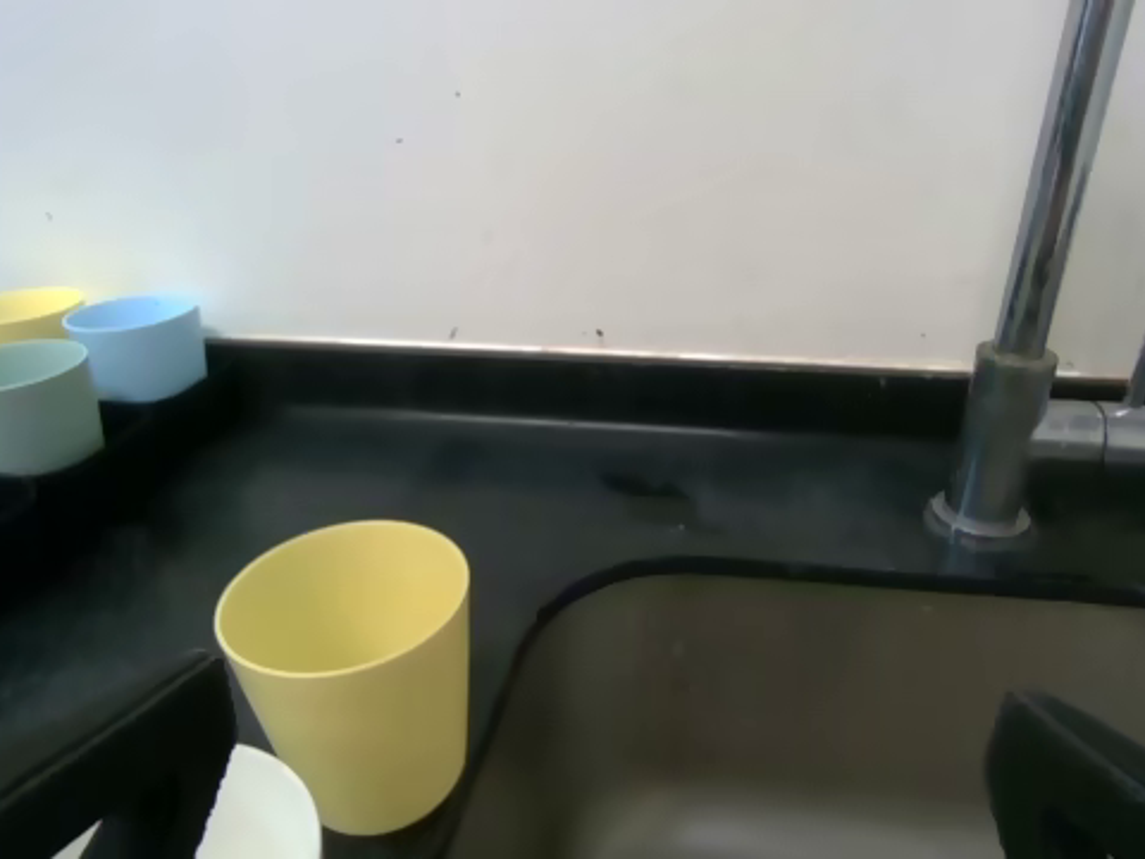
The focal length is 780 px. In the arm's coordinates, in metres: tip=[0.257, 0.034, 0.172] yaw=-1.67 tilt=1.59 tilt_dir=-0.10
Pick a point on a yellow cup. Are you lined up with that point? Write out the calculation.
Yellow cup: pixel (344, 609)
Going straight down, the gripper lands: below the picture
Gap right in the picture ≈ -0.103 m
Gap up in the picture ≈ 0.147 m
Picture right, in the arm's axes = (cos(yaw), sin(yaw)) = (cos(-1.67), sin(-1.67)) = (-0.099, -0.995)
Picture up, in the arm's axes = (-sin(yaw), cos(yaw)) = (0.995, -0.099)
Move = gap right × picture right + gap up × picture up = -0.103 × (-0.099, -0.995) + 0.147 × (0.995, -0.099) = (0.156, 0.088) m
New position = tip + move = (0.257, 0.034) + (0.156, 0.088) = (0.413, 0.122) m
Distance to move = √(0.156² + 0.088²) = 0.179 m
Lined up (within 0.02 m)? 0.179 ≥ 0.02, so no
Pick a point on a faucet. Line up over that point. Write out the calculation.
Faucet: pixel (976, 511)
Going straight down, the gripper lands: below the picture
Gap right in the picture ≈ 0.179 m
Gap up in the picture ≈ 0.278 m
Picture right, in the arm's axes = (cos(yaw), sin(yaw)) = (cos(-1.67), sin(-1.67)) = (-0.099, -0.995)
Picture up, in the arm's axes = (-sin(yaw), cos(yaw)) = (0.995, -0.099)
Move = gap right × picture right + gap up × picture up = 0.179 × (-0.099, -0.995) + 0.278 × (0.995, -0.099) = (0.259, -0.206) m
New position = tip + move = (0.257, 0.034) + (0.259, -0.206) = (0.516, -0.172) m
Distance to move = √(0.259² + (-0.206)²) = 0.331 m
Already lined up (within 0.02 m)? 0.331 ≥ 0.02, so no
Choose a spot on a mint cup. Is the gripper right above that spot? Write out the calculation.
Mint cup: pixel (10, 402)
Going straight down, the gripper lands: below the picture
Gap right in the picture ≈ -0.312 m
Gap up in the picture ≈ 0.278 m
Picture right, in the arm's axes = (cos(yaw), sin(yaw)) = (cos(-1.67), sin(-1.67)) = (-0.099, -0.995)
Picture up, in the arm's axes = (-sin(yaw), cos(yaw)) = (0.995, -0.099)
Move = gap right × picture right + gap up × picture up = -0.312 × (-0.099, -0.995) + 0.278 × (0.995, -0.099) = (0.307, 0.283) m
New position = tip + move = (0.257, 0.034) + (0.307, 0.283) = (0.564, 0.317) m
Distance to move = √(0.307² + 0.283²) = 0.418 m
Lined up (within 0.02 m)? 0.418 ≥ 0.02, so no
